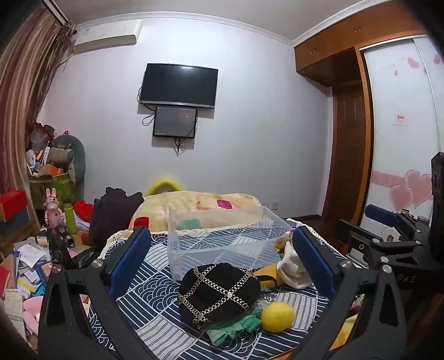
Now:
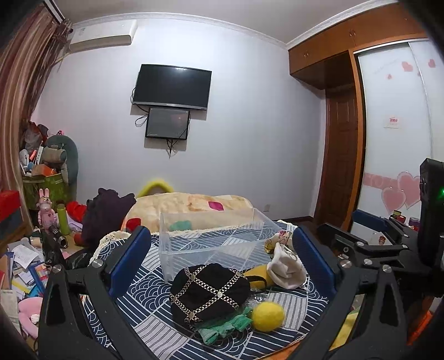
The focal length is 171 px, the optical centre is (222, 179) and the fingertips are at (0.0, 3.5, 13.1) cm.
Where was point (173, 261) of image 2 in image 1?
[181, 260]
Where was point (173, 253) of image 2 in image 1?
[182, 252]
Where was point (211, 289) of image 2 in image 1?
[221, 289]
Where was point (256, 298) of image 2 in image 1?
[266, 299]
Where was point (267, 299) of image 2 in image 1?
[276, 299]
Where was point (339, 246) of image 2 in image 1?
[355, 242]
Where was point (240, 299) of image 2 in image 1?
[250, 300]
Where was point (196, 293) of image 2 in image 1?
[206, 293]
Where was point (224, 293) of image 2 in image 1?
[234, 293]
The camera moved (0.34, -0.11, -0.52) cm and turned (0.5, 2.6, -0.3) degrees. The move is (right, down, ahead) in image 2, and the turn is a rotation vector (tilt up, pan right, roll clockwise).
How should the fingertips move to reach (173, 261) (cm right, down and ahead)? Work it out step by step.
Same point in image 1: (181, 260)
Lens distortion: too large to triangulate
Estimated depth ≈ 25.5 cm
Right of the camera ≈ -8.3 cm
Down from the camera ≈ 13.8 cm
Offset = (right, down, depth) - fingertips = (-8.3, 13.8, 25.5) - (0.0, 3.5, 13.1) = (-8.3, 10.3, 12.4) cm
Between the fingers? no
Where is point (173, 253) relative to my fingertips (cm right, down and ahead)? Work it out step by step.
Same point in image 1: (182, 252)
Lens distortion: too large to triangulate
Estimated depth ≈ 25.1 cm
Right of the camera ≈ -7.9 cm
Down from the camera ≈ 12.1 cm
Offset = (right, down, depth) - fingertips = (-7.9, 12.1, 25.1) - (0.0, 3.5, 13.1) = (-7.9, 8.6, 12.0) cm
Between the fingers? no
